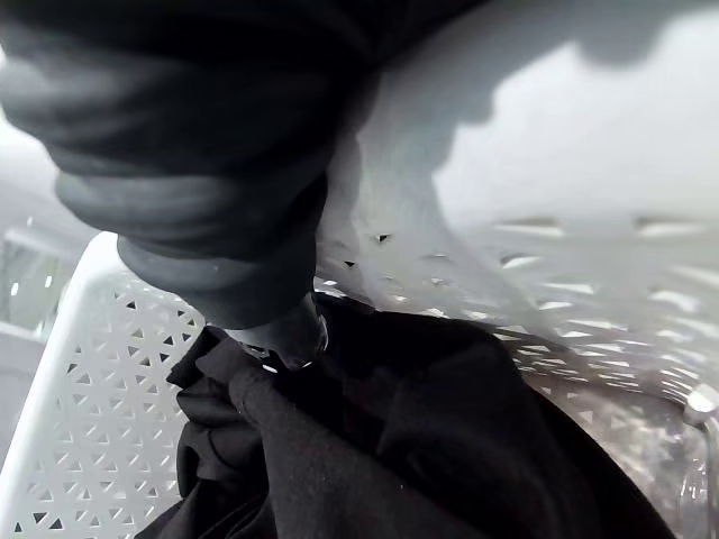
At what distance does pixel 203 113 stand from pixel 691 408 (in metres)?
0.177

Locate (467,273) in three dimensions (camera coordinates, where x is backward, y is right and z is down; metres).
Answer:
(-0.080, 0.027, -0.002)

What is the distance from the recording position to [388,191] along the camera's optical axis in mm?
63

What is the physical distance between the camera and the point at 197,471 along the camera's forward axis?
6.40 inches

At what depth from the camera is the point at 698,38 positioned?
0.031 metres

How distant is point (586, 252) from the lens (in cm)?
6.1

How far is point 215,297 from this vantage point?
0.226 ft

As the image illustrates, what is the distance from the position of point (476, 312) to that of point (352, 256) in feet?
0.133

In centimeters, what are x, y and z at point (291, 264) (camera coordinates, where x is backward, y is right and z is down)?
(-7.0, -1.2, -0.3)

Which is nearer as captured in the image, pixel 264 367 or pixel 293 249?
pixel 293 249

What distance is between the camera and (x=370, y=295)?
10.8 cm

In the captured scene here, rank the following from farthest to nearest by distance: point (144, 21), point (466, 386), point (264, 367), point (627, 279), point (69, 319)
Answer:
1. point (69, 319)
2. point (264, 367)
3. point (466, 386)
4. point (627, 279)
5. point (144, 21)

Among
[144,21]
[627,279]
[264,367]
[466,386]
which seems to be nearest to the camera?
[144,21]

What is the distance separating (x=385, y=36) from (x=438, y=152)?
1.7cm

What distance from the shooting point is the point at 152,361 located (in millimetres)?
189

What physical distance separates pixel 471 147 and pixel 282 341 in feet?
0.222

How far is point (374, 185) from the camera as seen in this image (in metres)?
0.063

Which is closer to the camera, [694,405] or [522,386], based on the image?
[522,386]

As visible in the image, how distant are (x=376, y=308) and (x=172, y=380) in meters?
0.144

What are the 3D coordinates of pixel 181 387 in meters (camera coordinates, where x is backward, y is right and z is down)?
(-0.196, -0.098, 0.062)

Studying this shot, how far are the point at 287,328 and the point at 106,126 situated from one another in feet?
0.190

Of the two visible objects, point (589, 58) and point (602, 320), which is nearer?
point (589, 58)

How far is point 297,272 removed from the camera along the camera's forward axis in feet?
0.243
